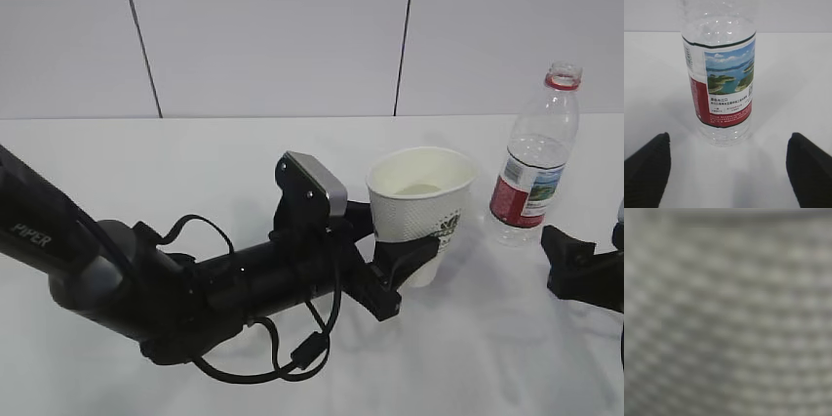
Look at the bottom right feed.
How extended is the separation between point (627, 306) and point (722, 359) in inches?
0.57

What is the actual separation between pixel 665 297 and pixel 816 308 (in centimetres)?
1.9

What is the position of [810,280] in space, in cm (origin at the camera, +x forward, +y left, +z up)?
(6.0, -1.0, 0.4)

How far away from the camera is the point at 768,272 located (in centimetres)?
5.8

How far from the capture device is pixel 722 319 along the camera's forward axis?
6.1cm

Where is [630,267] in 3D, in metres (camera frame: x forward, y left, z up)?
(0.061, 0.012, 0.006)

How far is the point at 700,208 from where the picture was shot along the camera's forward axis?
5.3 cm

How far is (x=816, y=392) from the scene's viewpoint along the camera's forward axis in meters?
0.071

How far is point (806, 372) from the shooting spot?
0.223ft

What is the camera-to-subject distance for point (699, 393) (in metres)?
0.069

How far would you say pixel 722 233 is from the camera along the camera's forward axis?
0.178ft

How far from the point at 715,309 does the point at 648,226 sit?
0.013 m

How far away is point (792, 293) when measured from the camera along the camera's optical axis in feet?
0.196

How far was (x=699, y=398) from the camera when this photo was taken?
0.229 ft

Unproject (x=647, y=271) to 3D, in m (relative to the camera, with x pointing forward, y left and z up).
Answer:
(0.060, 0.010, 0.005)

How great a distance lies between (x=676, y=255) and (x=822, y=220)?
0.018 m

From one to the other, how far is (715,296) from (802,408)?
0.024m
